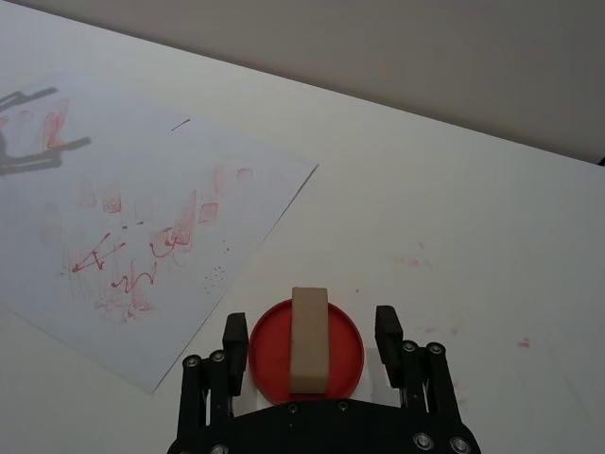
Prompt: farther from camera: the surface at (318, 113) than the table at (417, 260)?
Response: yes

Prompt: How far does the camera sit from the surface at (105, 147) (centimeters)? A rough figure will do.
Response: 30 centimeters

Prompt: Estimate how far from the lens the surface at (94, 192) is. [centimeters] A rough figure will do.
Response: 28 centimeters

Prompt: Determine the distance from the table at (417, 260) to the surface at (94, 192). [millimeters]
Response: 242 millimeters

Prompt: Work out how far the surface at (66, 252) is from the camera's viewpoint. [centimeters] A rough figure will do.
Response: 25 centimeters

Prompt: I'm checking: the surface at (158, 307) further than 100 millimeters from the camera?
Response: yes

